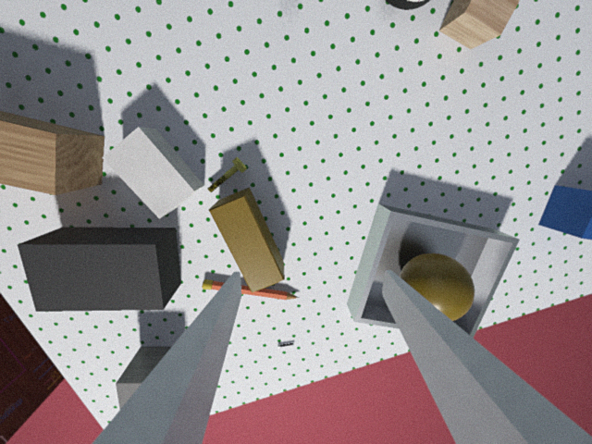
The tray near [423, 240] — left of the gripper or not?
A. Yes
B. No
=> B.
From this vantage point, how far off is the block near [249, 240]?
A. 8 cm
B. 14 cm
C. 24 cm
=> C.
Where's the ball near [441, 283] relative to you, gripper frame, all three ways?
A. right by 12 cm, up by 6 cm and forward by 9 cm
B. left by 12 cm, down by 6 cm and forward by 9 cm
C. left by 12 cm, up by 6 cm and forward by 9 cm
D. right by 12 cm, down by 6 cm and forward by 9 cm
=> D.
From the wrist cam's point of view, where is the block near [154, 170] relative to the gripper's aim, horizontally and vertically?
A. left by 12 cm and up by 4 cm
B. left by 12 cm and down by 4 cm
C. right by 12 cm and down by 4 cm
D. right by 12 cm and up by 4 cm
=> A.
What's the left-right separation from the fingertips to the block near [102, 268]?
A. right by 17 cm
B. left by 17 cm
=> B.
how much sideways and how much vertical for the gripper to target the bolt near [228, 174]
A. left by 7 cm and up by 3 cm
B. right by 7 cm and up by 3 cm
C. right by 7 cm and down by 3 cm
D. left by 7 cm and down by 3 cm
=> A.
How much must you move, and which ways, to put your fingers on the pencil near [245, 290]?
A. right by 6 cm, up by 9 cm and forward by 13 cm
B. left by 6 cm, down by 9 cm and forward by 13 cm
C. right by 6 cm, down by 9 cm and forward by 13 cm
D. left by 6 cm, up by 9 cm and forward by 13 cm
=> B.
Shift needed to aim at the block near [477, 20], excluding any forward motion?
A. left by 13 cm and down by 15 cm
B. left by 13 cm and up by 15 cm
C. right by 13 cm and up by 15 cm
D. right by 13 cm and down by 15 cm
=> C.
